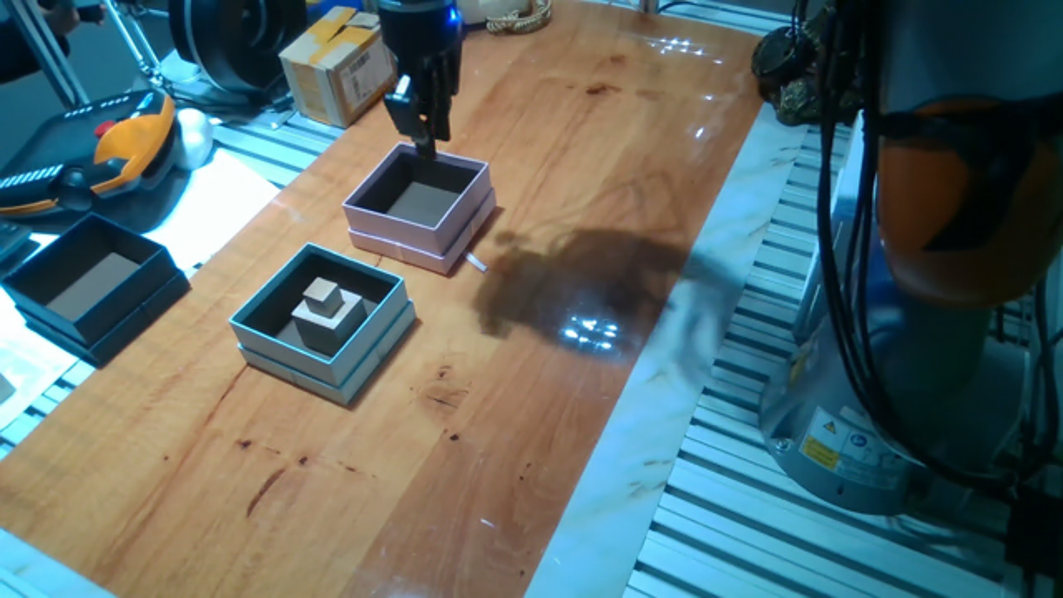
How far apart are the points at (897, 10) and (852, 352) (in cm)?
31.1
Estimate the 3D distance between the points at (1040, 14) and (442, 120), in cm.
56.4
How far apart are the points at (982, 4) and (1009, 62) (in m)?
0.037
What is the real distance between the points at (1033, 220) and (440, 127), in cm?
57.6
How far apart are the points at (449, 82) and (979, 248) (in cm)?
52.2
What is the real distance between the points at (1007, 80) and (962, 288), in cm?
13.1
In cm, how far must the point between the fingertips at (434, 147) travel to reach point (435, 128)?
2.4
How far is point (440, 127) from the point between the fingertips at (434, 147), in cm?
2.4
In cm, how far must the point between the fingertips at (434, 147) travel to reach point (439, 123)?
2.7
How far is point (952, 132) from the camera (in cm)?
46.6
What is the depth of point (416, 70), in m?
0.735
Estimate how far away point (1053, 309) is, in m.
0.516
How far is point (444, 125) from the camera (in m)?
0.844
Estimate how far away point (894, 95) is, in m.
0.487
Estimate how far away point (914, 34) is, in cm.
46.5
